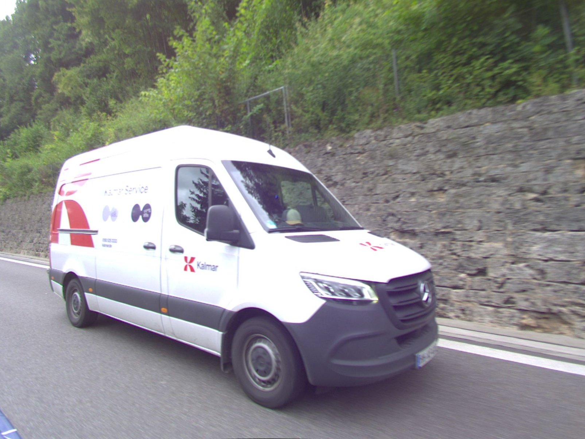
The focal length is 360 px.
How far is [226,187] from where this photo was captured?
562 centimetres

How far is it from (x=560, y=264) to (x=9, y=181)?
27.0 metres

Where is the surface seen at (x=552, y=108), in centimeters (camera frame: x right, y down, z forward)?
(355, -149, 526)

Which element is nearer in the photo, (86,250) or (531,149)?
(86,250)

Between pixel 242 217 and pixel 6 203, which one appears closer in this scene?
pixel 242 217

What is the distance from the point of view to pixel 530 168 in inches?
207

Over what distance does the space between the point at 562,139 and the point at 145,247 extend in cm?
550

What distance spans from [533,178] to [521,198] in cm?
29

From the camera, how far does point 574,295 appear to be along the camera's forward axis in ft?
15.2

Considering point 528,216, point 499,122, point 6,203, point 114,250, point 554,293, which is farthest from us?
point 6,203

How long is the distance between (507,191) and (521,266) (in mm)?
1050

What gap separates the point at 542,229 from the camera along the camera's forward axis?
16.3 ft

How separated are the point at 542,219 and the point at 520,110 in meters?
1.62

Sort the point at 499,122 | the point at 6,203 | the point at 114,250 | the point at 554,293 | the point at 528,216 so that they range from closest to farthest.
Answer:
the point at 114,250 < the point at 554,293 < the point at 528,216 < the point at 499,122 < the point at 6,203

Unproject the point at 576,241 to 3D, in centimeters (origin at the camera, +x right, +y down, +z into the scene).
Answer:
(352, 27, 480)

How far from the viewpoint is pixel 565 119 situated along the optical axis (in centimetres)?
517

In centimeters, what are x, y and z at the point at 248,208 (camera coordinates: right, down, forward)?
(-69, -16, 551)

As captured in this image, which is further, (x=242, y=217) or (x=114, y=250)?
(x=242, y=217)

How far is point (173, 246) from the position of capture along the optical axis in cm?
375

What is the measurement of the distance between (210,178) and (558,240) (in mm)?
4697

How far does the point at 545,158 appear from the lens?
5.18m

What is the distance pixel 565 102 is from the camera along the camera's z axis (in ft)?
17.0

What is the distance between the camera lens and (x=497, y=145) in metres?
5.61
